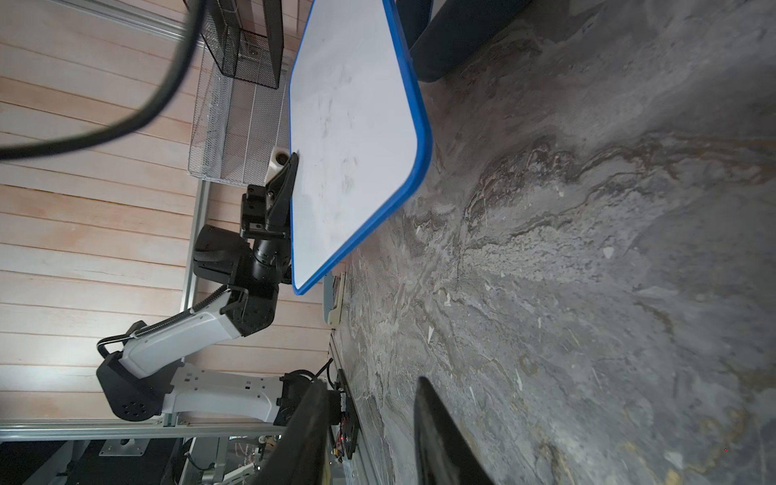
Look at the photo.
### Where does the blue-framed rectangular whiteboard at (x=353, y=125) sit, left or right, with respect to the gripper?
Left

### From what the wrist cam shows, up or down to be dead-on the blue-framed rectangular whiteboard at (x=353, y=125)?
Up

### Find the depth of the blue-framed rectangular whiteboard at (x=353, y=125).
6.8in

